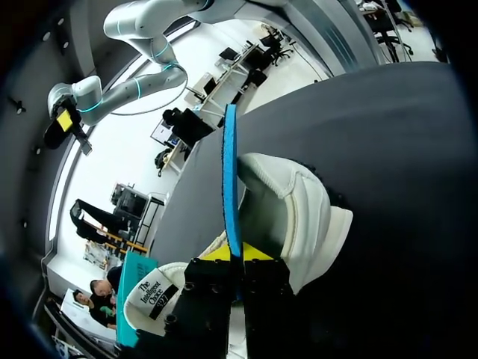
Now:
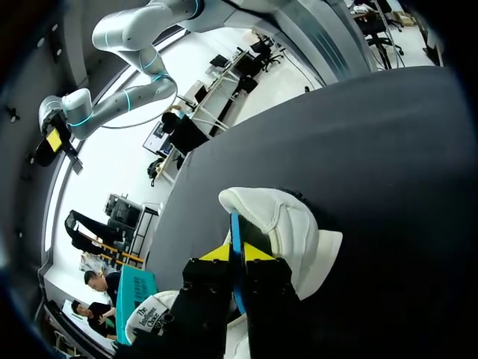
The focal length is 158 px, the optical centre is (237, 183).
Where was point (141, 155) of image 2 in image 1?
[149, 145]
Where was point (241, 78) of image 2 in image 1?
[250, 71]
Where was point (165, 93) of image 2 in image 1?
[175, 81]
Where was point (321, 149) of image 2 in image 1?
[331, 134]
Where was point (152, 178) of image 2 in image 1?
[159, 168]
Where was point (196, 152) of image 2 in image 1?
[204, 141]
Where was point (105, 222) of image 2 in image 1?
[111, 211]
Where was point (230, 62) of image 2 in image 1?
[239, 55]
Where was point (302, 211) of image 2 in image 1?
[315, 183]
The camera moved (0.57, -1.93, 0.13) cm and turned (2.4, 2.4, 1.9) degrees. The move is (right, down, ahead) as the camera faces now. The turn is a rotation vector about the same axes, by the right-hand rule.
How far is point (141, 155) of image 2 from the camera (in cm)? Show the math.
Same point in image 1: (149, 145)
Lens distortion: too large to triangulate
Estimated depth ≈ 252.8 cm
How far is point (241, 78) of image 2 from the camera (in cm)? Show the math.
Same point in image 1: (250, 71)
Lens distortion: too large to triangulate
Estimated depth ≈ 307.4 cm
